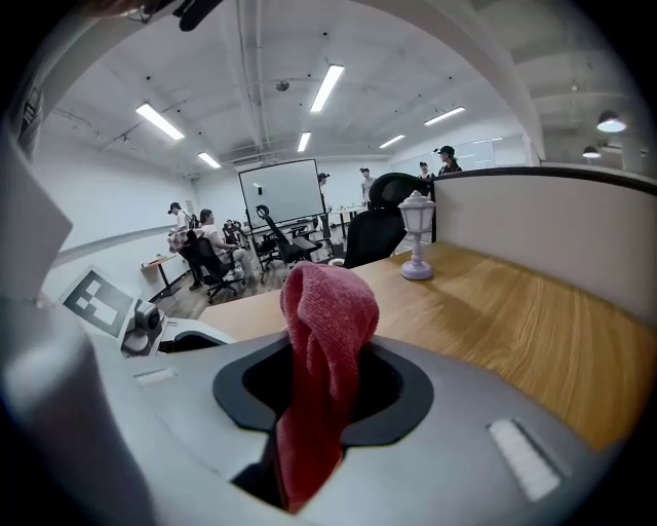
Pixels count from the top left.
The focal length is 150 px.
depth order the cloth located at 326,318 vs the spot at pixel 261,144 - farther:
The spot at pixel 261,144
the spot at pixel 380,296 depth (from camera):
0.30 m
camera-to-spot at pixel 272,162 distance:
4.71 m
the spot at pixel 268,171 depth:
2.12 m
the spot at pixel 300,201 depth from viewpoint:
2.35 m
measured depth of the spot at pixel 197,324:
0.16 m
